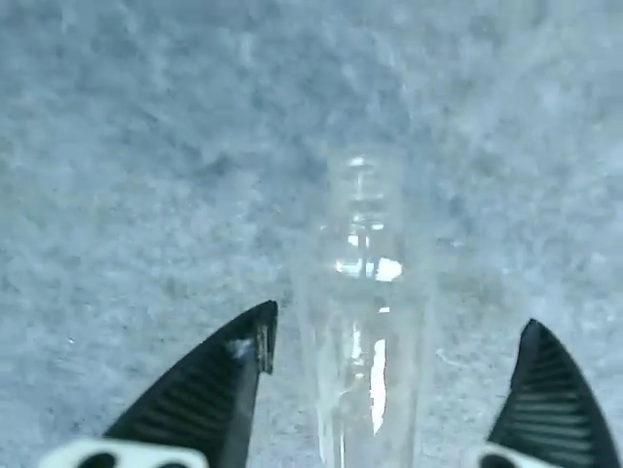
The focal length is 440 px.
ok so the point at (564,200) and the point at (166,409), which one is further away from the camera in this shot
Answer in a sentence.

Of the pair the point at (564,200) and the point at (166,409), the one farther out is the point at (564,200).

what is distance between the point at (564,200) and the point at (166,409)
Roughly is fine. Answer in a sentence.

The segment joining the point at (564,200) and the point at (166,409) has a length of 118 mm.

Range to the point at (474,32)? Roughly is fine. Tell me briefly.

The scene depth at the point at (474,32) is 108 mm.

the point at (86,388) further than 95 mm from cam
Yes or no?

Yes.

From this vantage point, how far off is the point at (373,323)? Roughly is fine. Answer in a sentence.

As far as I can tell, the point at (373,323) is 153 mm from the camera.

